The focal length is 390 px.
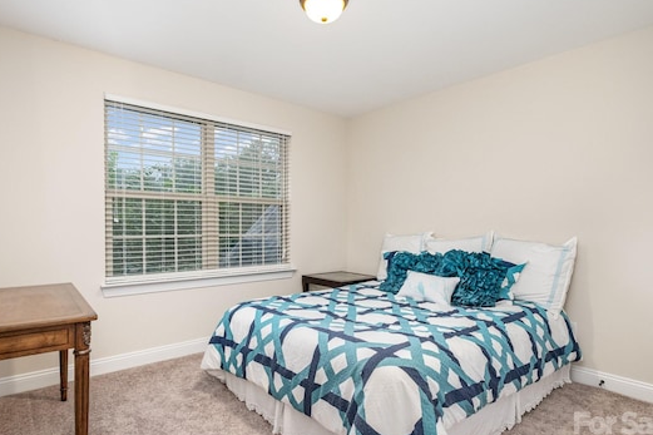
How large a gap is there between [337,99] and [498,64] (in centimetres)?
148

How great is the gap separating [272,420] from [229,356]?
18.8 inches

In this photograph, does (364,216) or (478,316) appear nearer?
(478,316)

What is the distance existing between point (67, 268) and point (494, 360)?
9.20 ft

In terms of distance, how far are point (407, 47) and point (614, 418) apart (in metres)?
2.68

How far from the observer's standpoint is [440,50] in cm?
290

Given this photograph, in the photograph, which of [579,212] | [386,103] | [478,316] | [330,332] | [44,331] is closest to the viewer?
[44,331]

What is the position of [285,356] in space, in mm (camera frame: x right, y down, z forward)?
(-220, 728, 2002)

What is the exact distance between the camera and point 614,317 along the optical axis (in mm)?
2761

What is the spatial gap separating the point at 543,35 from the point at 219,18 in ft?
7.08

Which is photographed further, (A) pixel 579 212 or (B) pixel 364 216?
(B) pixel 364 216

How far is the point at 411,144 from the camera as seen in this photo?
157 inches

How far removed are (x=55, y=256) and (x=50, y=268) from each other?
91mm

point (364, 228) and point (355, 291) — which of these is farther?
point (364, 228)

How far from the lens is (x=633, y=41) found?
8.84 feet

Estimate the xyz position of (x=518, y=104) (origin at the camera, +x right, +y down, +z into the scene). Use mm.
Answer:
(1541, -912, 3222)

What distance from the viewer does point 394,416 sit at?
152 centimetres

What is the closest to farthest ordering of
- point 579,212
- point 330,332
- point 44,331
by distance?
1. point 44,331
2. point 330,332
3. point 579,212

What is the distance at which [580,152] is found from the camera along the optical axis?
291 cm

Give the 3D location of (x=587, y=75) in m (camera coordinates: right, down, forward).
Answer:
(1.85, -1.01, 2.88)

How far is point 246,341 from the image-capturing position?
7.51 ft

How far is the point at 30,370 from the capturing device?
249 cm

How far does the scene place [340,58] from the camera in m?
3.01
